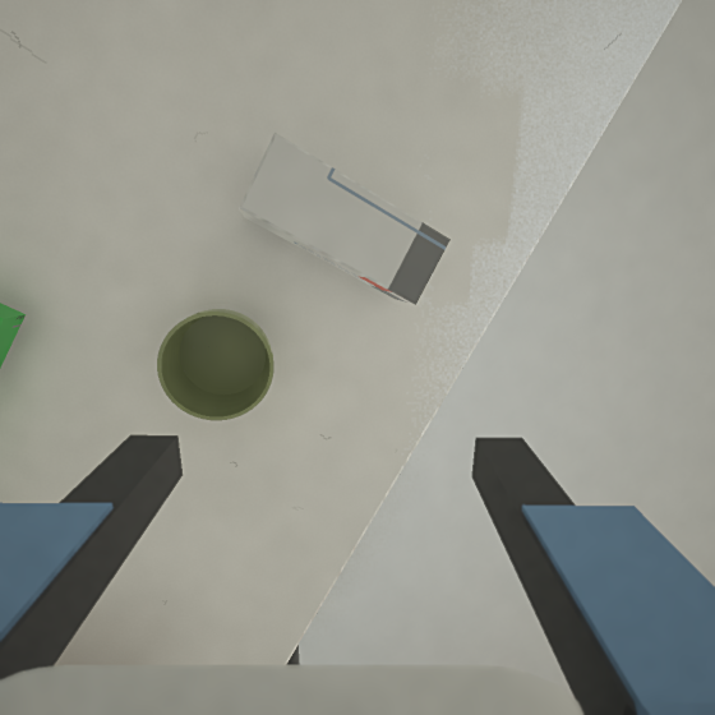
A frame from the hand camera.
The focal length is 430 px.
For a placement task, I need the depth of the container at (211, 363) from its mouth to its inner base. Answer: approximately 0.8 inches
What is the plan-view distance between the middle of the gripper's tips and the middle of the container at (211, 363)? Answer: approximately 1.5 inches
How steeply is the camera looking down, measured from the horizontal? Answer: approximately 74°
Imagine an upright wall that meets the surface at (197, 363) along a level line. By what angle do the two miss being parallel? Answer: approximately 90°
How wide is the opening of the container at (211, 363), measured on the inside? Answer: approximately 1.3 inches
